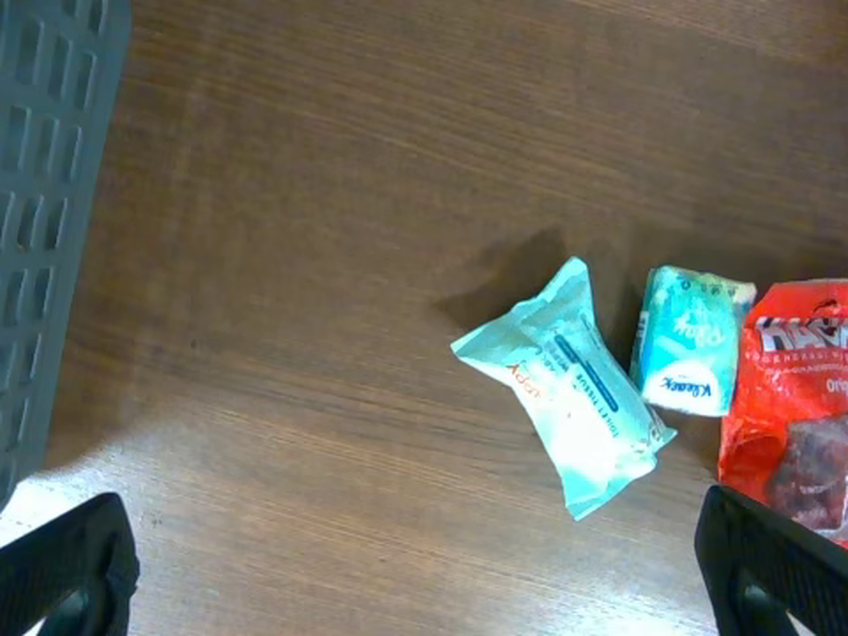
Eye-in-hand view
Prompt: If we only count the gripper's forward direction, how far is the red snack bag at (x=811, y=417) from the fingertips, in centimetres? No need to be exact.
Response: 18cm.

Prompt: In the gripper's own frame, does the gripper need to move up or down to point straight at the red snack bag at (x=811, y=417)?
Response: Down.

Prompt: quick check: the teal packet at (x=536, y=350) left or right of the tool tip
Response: Right.

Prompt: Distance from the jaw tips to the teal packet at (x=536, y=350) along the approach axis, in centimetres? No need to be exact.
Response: 19cm.

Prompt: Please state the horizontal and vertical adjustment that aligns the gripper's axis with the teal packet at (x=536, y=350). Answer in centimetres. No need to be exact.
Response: Right: 6cm / down: 8cm.

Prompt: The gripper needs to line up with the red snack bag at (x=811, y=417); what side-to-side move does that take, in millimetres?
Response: Right: 210mm.

